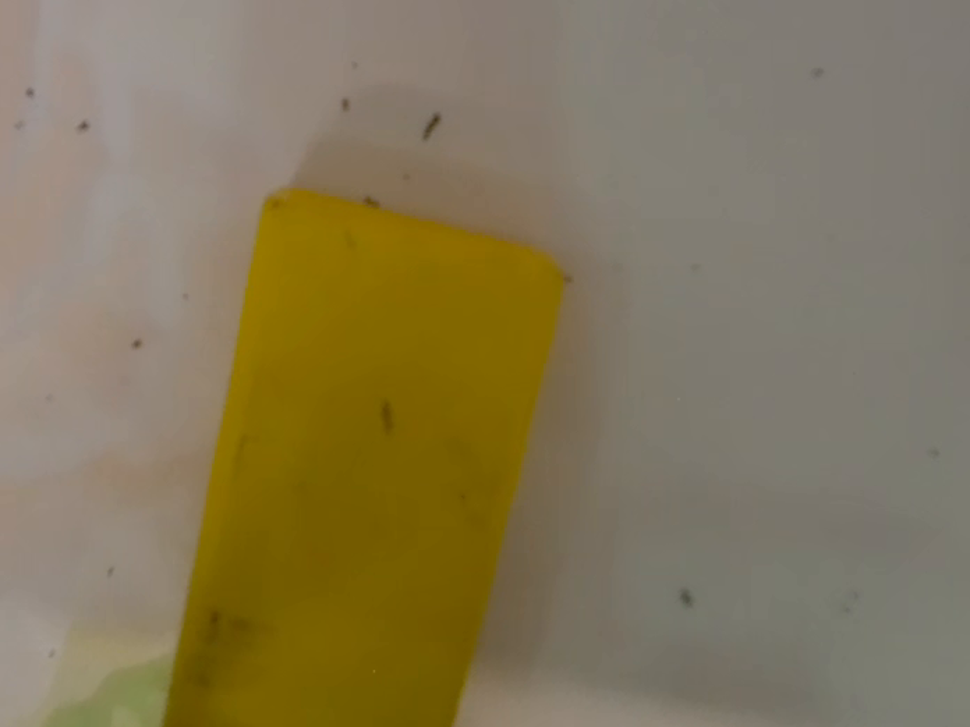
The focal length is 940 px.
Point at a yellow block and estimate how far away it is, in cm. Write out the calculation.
Pixel: (396, 315)
Endpoints: (186, 611), (467, 669)
Size in pixels = √((467 − 186)² + (669 − 611)²) = 287 px
True size ≈ 3.1 cm
Distance from the camera = focal length × true size ÷ size in pixels = 940 × 3.1 ÷ 287 = 10.2 cm
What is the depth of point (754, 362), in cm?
10.6
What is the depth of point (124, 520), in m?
0.115
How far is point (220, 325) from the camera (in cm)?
11.1
